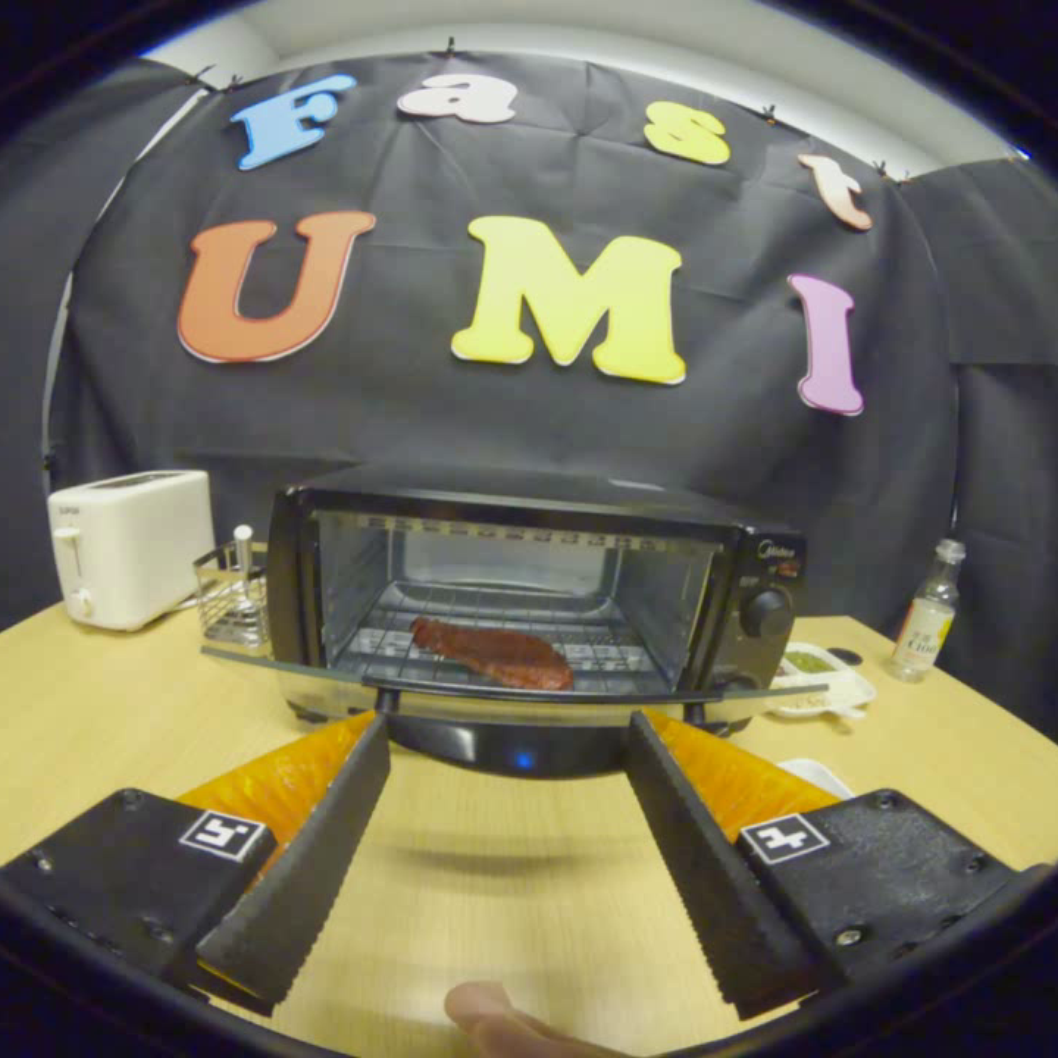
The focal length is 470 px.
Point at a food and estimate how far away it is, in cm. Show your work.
Location: (494, 651)
Endpoints: (413, 642), (571, 668)
Apparent size = √((571 − 413)² + (668 − 642)²) = 160 px
Physical size ≈ 12.2 cm
Depth = focal length × physical size ÷ apparent size = 470 × 12.2 ÷ 160 = 35.8 cm
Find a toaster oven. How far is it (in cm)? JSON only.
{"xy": [532, 604], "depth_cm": 47.4}
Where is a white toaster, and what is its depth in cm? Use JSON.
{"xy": [131, 547], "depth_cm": 37.1}
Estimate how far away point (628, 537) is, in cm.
27.6
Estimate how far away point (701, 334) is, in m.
0.65
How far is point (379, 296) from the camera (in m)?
0.59
